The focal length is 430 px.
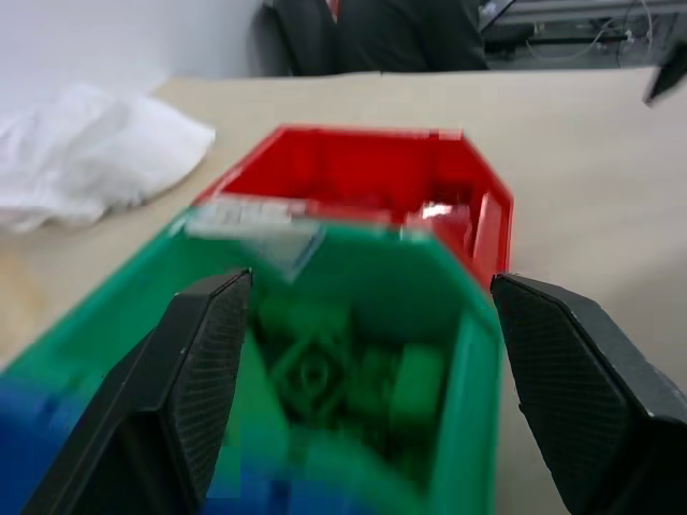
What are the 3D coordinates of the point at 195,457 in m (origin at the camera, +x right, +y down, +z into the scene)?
(-0.023, 0.031, 0.065)

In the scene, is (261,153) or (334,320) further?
(261,153)

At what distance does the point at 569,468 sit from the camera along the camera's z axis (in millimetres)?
68

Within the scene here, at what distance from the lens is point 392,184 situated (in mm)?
327

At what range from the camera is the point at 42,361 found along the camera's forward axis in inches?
6.34

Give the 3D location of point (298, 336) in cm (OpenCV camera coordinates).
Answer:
(-2.3, 4.1, 22.3)

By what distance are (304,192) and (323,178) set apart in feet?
0.065

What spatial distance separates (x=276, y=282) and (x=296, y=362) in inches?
1.81

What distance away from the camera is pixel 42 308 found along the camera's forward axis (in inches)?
11.74

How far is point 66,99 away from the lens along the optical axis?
0.457m

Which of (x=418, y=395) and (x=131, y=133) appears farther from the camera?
(x=131, y=133)

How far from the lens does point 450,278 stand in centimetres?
19.4

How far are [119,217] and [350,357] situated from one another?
312 millimetres

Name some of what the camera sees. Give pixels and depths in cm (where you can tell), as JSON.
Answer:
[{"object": "green bin", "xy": [354, 370], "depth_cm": 21.3}, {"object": "red bin", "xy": [354, 172]}]

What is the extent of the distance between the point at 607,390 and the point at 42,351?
0.619 feet

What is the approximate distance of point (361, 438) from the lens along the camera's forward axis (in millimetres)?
188

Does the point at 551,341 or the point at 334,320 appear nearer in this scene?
the point at 551,341

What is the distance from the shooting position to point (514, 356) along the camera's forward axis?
3.51 inches
